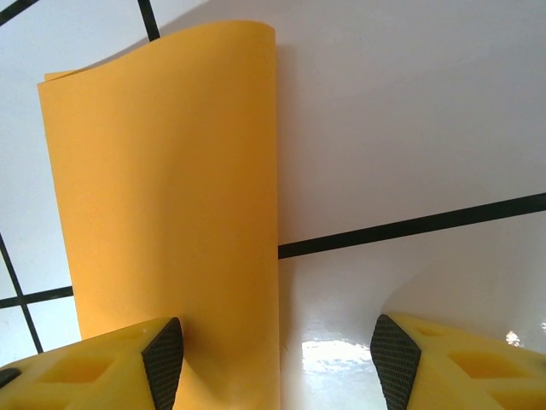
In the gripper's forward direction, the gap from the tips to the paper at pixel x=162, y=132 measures 3 centimeters.
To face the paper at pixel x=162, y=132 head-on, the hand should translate 3 centimeters to the left and 5 centimeters up.
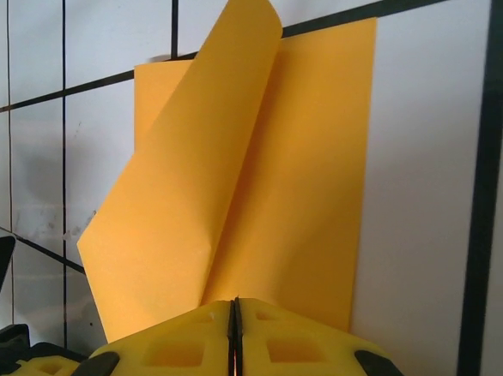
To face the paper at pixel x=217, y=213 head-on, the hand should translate 1 centimeter to the left and 2 centimeters up.
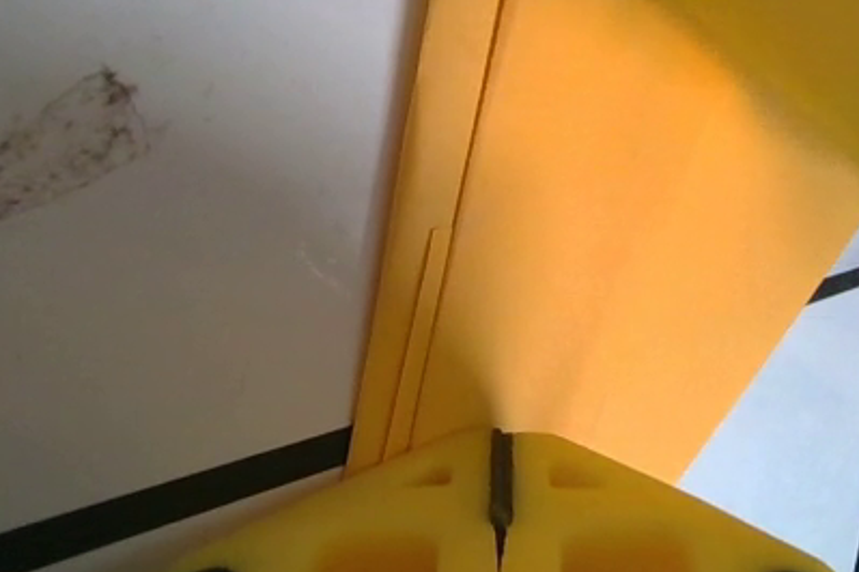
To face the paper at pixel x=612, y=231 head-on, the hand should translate 1 centimeter to the right and 2 centimeters up.
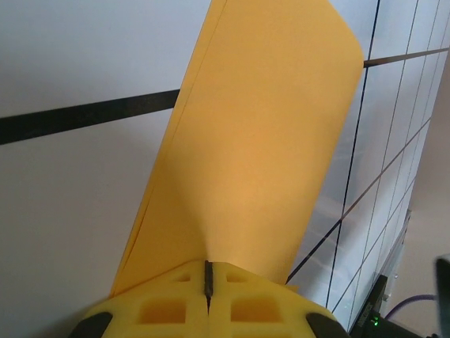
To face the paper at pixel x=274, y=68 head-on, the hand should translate 2 centimeters to the right and 5 centimeters up.
